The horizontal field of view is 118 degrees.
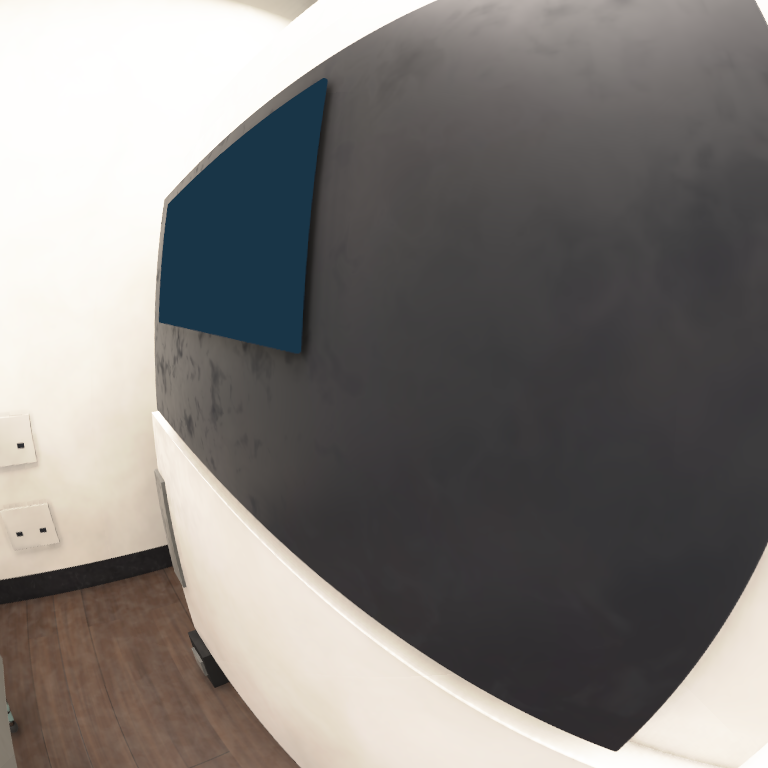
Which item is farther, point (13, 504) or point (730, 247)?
point (13, 504)

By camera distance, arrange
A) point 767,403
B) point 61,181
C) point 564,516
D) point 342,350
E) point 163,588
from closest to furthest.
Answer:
1. point 767,403
2. point 564,516
3. point 342,350
4. point 61,181
5. point 163,588

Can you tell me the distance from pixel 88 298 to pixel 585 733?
1516mm

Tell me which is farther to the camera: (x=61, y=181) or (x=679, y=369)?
(x=61, y=181)

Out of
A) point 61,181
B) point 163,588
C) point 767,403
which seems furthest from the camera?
point 163,588

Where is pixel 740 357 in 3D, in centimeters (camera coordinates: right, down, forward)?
(11.4, -0.8, 8.0)

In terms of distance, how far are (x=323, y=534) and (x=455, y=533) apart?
11.6cm

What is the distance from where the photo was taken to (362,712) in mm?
282

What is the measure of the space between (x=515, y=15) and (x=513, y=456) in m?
0.211

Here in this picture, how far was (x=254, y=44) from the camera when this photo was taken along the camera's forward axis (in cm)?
112.1

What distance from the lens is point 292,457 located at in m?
0.265

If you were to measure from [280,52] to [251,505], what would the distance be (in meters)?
0.601

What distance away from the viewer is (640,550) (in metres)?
0.107

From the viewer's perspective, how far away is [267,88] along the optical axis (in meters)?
0.360

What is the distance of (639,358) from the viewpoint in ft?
0.349

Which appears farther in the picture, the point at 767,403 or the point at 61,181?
the point at 61,181

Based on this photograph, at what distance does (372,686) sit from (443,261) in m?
0.349

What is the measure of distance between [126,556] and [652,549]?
1.762 m

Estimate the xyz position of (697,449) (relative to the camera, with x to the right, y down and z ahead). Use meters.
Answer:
(0.105, 0.022, 0.093)

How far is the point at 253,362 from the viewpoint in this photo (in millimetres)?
296

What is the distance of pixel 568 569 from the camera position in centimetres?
12.8

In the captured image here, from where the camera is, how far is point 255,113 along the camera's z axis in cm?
28.3

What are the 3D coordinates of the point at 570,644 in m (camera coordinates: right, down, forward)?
(0.084, 0.118, 0.125)
